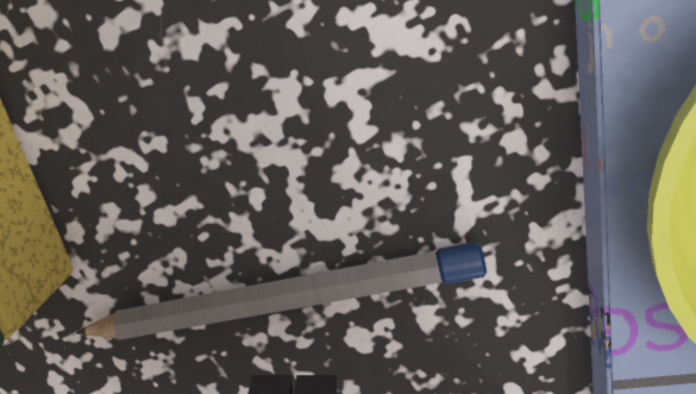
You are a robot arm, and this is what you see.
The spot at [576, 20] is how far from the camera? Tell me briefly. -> From the lens, the spot at [576, 20] is about 133 mm away.
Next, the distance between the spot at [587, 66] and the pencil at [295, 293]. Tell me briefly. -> The distance from the spot at [587, 66] to the pencil at [295, 293] is 89 mm.
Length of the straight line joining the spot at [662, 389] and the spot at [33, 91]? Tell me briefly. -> Between the spot at [662, 389] and the spot at [33, 91], the distance is 176 mm.
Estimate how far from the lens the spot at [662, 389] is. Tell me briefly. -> The spot at [662, 389] appears at a camera distance of 155 mm.
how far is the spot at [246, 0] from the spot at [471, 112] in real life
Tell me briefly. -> Measured in 3D, the distance from the spot at [471, 112] to the spot at [246, 0] is 60 mm.
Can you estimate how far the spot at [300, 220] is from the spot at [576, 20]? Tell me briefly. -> The spot at [576, 20] and the spot at [300, 220] sit about 82 mm from each other.
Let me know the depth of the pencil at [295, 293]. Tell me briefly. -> Seen from the camera, the pencil at [295, 293] lies at a depth of 154 mm.
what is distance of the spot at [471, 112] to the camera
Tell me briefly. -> The z-distance from the camera to the spot at [471, 112] is 142 mm.
